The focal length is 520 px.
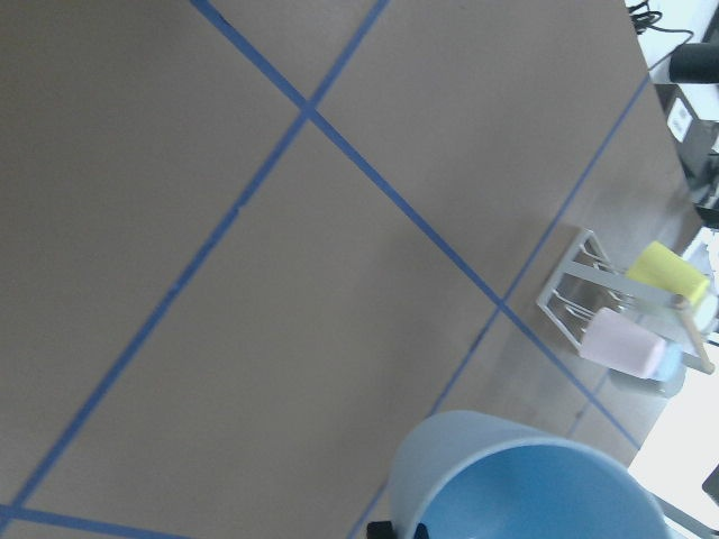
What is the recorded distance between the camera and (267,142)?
462 millimetres

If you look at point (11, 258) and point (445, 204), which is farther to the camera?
point (445, 204)

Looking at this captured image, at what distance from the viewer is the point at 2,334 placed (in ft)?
1.23

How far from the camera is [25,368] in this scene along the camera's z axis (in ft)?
1.30

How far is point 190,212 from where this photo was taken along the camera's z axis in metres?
0.44

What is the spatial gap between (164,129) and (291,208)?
0.478 feet

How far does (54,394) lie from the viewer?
16.58 inches

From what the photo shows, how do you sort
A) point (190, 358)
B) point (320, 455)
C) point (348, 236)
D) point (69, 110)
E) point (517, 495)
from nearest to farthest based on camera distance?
point (517, 495), point (69, 110), point (190, 358), point (348, 236), point (320, 455)

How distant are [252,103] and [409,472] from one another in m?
0.34

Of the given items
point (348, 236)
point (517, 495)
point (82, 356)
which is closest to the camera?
point (517, 495)

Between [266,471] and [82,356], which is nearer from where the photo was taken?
[82,356]

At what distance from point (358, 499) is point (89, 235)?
49.9 cm

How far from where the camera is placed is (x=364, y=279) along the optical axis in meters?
0.60

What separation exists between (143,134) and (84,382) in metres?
0.21

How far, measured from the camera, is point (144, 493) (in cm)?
50.8

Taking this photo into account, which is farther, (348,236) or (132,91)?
(348,236)

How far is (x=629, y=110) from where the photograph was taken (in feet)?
2.51

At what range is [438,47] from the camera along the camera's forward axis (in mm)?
562

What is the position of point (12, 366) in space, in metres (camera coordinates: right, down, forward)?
(-0.260, 0.070, 0.389)

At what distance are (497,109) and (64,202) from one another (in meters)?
0.50

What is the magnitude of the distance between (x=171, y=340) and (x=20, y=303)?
0.423ft

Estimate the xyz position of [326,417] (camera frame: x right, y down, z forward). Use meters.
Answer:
(-0.040, 0.173, 0.625)

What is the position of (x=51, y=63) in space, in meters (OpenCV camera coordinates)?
(-0.200, -0.135, 0.336)
